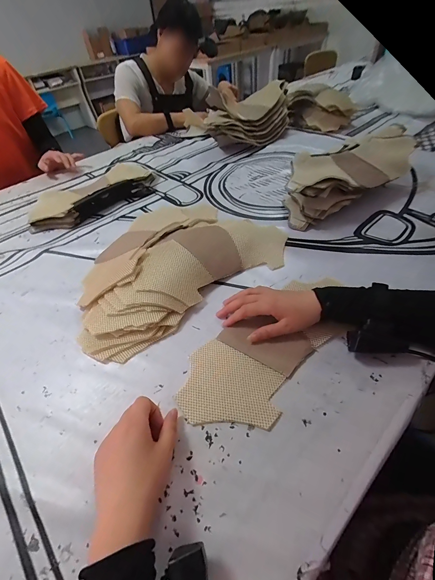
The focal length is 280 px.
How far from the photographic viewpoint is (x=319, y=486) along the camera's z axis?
0.296m

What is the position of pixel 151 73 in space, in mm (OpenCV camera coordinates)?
(-286, -936, 1191)

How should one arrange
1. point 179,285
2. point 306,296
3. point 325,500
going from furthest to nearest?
point 179,285, point 306,296, point 325,500

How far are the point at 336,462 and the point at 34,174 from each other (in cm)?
135.3

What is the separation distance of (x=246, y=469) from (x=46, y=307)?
0.435 metres

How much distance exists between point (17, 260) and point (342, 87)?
1.404 meters

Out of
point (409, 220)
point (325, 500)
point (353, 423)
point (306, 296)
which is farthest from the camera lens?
point (409, 220)

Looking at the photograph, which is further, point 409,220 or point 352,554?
point 409,220

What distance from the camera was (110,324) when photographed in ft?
1.432

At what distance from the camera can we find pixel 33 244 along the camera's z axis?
25.13 inches

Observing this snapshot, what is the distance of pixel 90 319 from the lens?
1.467 ft

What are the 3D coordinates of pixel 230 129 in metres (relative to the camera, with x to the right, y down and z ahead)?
(0.040, -0.508, 0.870)

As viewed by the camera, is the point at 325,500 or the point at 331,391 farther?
the point at 331,391

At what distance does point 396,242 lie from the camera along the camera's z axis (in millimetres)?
553

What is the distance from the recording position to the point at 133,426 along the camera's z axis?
29.9 cm

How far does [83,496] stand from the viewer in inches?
12.01

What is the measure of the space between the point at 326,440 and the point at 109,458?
0.243 metres

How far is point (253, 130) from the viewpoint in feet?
2.994

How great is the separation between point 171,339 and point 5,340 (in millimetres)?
282

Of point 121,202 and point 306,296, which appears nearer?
point 306,296

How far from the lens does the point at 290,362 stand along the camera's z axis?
1.275ft

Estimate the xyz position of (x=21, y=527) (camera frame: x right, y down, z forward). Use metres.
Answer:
(-0.208, 0.252, 0.291)

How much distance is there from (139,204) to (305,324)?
554 millimetres
